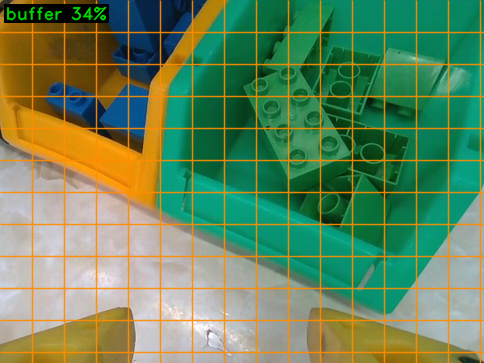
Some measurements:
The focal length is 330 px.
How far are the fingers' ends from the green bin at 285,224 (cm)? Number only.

6.4

